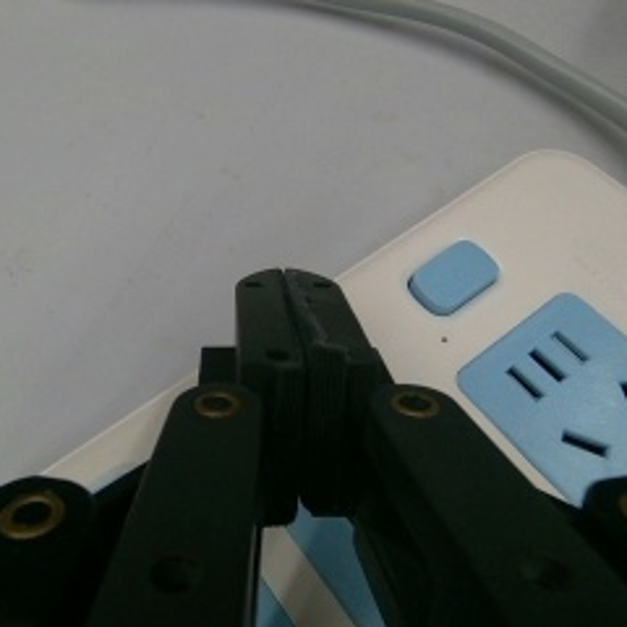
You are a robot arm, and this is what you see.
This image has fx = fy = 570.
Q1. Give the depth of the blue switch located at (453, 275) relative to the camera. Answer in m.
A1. 0.113 metres

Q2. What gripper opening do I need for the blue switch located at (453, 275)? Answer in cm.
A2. 1.1 centimetres

